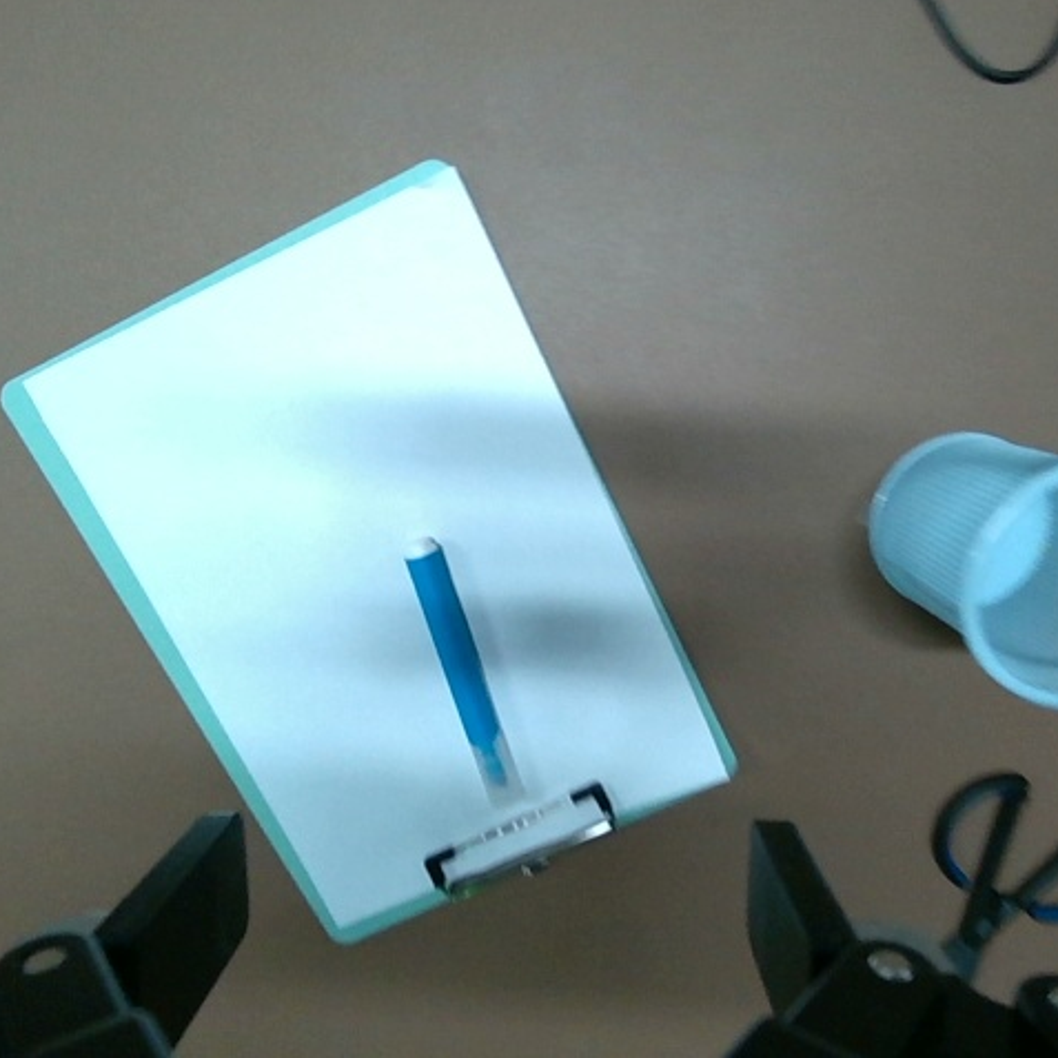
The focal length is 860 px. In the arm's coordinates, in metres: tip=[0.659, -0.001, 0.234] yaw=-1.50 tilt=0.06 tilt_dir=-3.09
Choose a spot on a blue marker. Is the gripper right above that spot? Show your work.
Blue marker: at (426, 560)
Where the gripper would land: (533, 572)
Offset right in the image ≈ -0.046 m
Offset up in the image ≈ 0.009 m
Image right, in the arm's axes = (cos(yaw), sin(yaw)) = (cos(-1.50), sin(-1.50)) = (0.071, -0.997)
Image up, in the arm's axes = (-sin(yaw), cos(yaw)) = (0.997, 0.071)
Move = offset right × image right + offset up × image up = -0.046 × (0.071, -0.997) + 0.009 × (0.997, 0.071) = (0.006, 0.047) m
New position = tip + move = (0.659, -0.001) + (0.006, 0.047) = (0.665, 0.046) m
Distance to move = √(0.006² + 0.047²) = 0.047 m
Lined up (within 0.02 m)? 0.047 ≥ 0.02, so no
